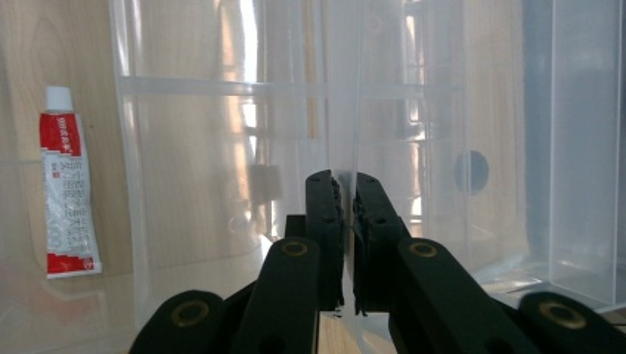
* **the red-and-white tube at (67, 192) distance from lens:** 223 mm
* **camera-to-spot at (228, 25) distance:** 266 mm
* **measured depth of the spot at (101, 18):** 237 mm
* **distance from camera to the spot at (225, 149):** 271 mm
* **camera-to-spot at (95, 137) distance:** 239 mm
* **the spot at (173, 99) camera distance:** 255 mm
